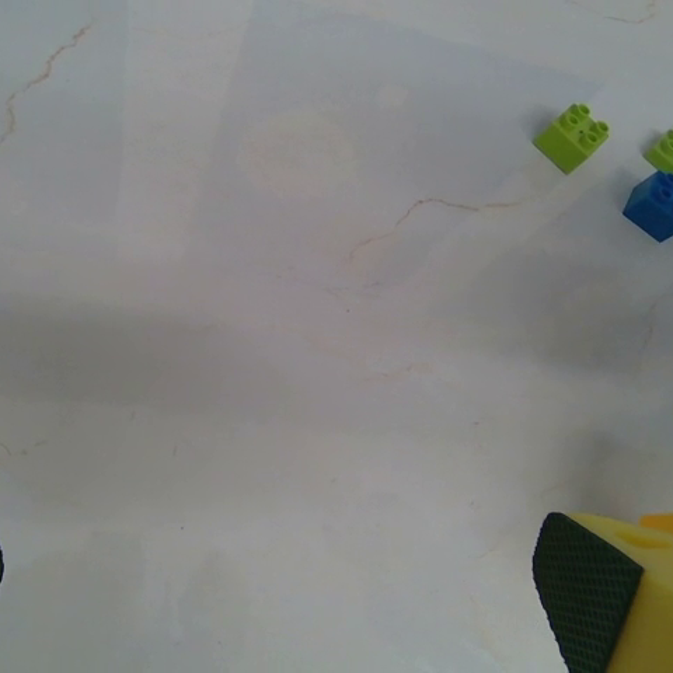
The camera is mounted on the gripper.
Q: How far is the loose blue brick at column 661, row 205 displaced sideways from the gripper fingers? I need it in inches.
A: About 9.8 in right.
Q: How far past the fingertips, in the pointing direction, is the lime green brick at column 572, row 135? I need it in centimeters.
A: 29.5 cm from the fingertips.
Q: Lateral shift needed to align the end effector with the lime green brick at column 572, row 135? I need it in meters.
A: From here, 0.194 m right.
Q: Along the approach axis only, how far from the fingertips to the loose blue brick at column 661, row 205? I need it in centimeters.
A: 27.4 cm ahead.
